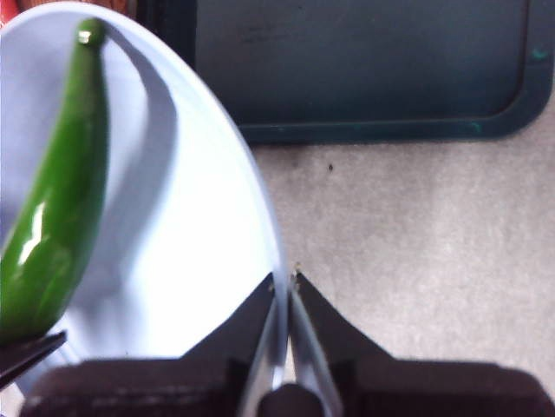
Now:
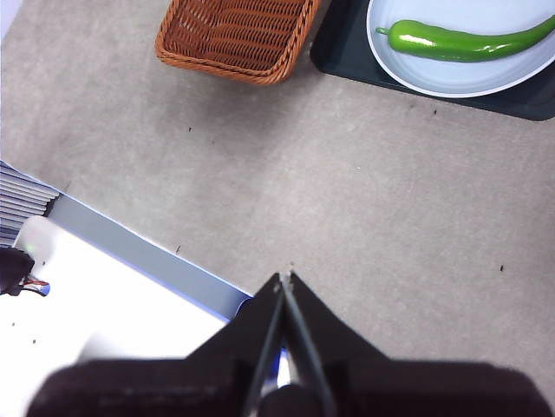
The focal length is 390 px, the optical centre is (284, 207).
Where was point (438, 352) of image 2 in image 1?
out of view
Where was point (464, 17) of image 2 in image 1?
out of view
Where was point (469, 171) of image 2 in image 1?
[414, 261]
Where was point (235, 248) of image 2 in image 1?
out of view
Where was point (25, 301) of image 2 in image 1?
out of view
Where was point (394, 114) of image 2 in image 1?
[273, 186]
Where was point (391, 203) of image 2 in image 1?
hidden
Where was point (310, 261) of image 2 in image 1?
out of view
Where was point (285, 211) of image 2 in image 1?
hidden
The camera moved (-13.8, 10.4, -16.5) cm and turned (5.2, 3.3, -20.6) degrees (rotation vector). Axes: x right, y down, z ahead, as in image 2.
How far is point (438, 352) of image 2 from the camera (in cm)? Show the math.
Match in image 1: out of view, so can't triangulate
Estimated depth ≈ 35.4 cm
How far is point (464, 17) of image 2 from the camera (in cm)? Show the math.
Match in image 1: out of view, so can't triangulate
Estimated depth ≈ 41.2 cm
